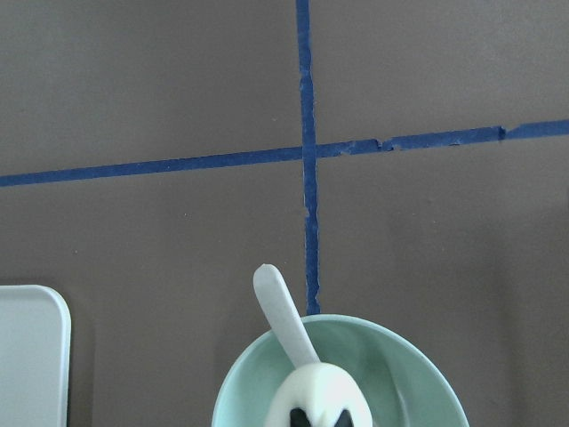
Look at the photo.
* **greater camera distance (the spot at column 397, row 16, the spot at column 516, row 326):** the spot at column 397, row 16
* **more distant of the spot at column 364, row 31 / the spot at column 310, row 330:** the spot at column 364, row 31
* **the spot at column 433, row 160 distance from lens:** 28 cm
